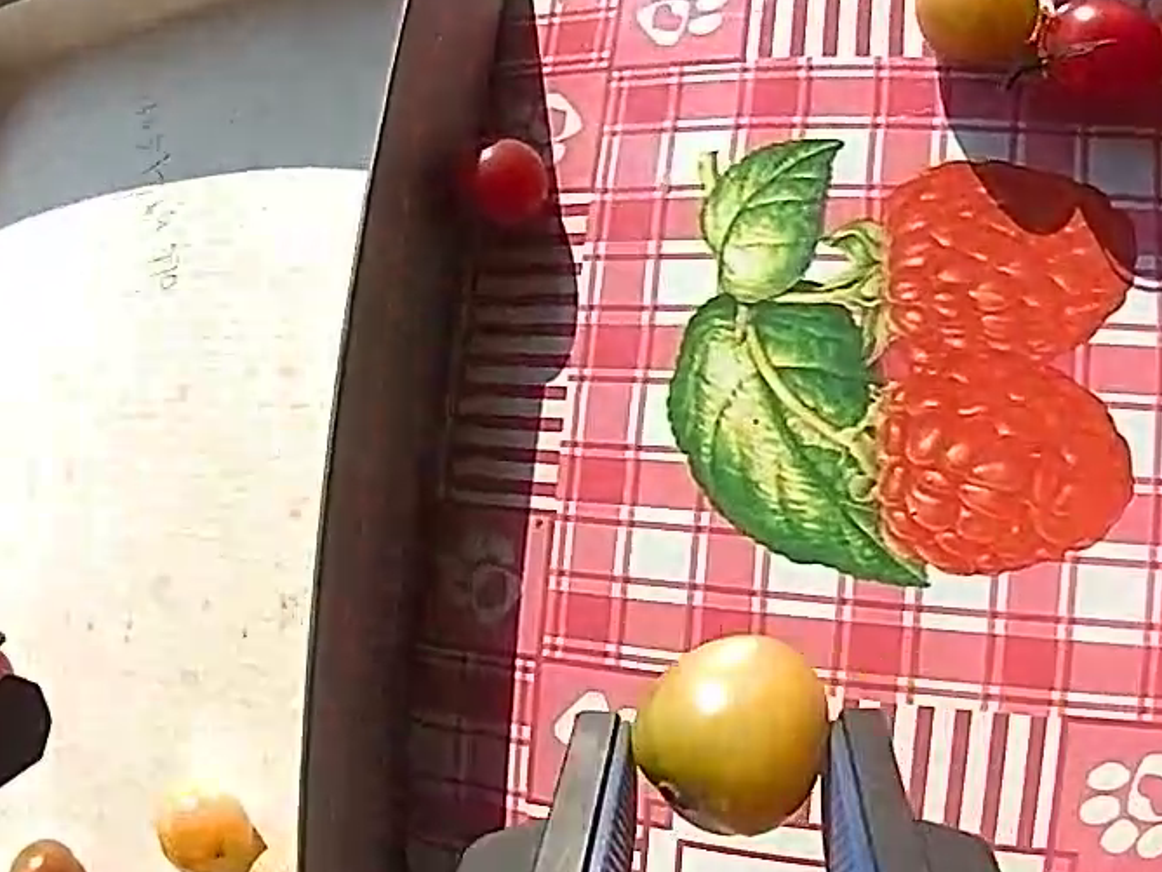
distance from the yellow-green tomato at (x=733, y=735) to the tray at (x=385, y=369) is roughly 11.1 centimeters
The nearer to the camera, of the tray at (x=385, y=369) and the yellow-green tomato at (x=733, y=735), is the yellow-green tomato.
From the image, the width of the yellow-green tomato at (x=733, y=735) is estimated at 2.1 centimeters.
